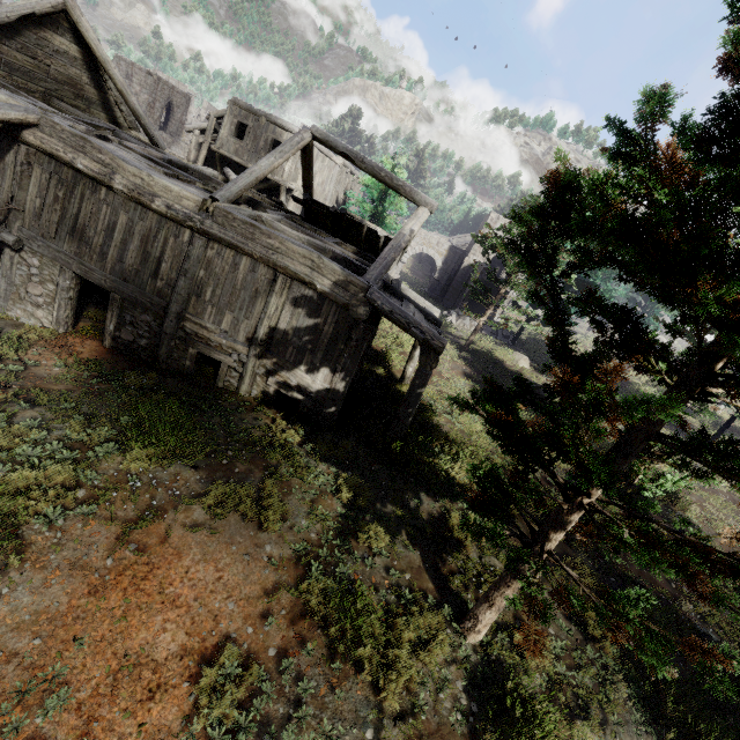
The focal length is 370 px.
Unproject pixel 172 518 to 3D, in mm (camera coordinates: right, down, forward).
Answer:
(-3270, 2464, 6137)

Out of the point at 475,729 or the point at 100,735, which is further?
the point at 475,729

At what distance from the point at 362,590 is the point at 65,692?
13.1 ft

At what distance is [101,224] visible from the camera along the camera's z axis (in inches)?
381

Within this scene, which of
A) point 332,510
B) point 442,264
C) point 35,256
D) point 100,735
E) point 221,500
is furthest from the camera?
point 442,264

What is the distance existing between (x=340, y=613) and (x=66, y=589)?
147 inches

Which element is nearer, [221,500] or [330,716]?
[330,716]

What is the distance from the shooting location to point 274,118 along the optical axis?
22.1 metres

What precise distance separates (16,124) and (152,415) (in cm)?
795

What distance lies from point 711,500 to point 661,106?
59.7 ft

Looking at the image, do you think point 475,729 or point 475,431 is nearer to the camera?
point 475,729

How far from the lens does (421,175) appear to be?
201ft

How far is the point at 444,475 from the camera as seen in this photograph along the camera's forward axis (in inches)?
398

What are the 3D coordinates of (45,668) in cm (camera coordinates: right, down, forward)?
(-374, 345, 427)

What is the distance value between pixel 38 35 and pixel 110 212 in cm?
875

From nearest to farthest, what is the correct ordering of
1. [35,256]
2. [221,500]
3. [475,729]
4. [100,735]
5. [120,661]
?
1. [100,735]
2. [120,661]
3. [475,729]
4. [221,500]
5. [35,256]

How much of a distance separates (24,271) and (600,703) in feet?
53.8

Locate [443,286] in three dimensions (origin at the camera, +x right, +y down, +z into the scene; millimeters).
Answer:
(7913, -9034, 39875)

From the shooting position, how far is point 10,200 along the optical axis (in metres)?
9.63

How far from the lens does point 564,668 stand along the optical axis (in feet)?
21.6

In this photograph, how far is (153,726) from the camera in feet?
13.9

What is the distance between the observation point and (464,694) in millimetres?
5668

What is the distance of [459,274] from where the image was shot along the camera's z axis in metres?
37.0
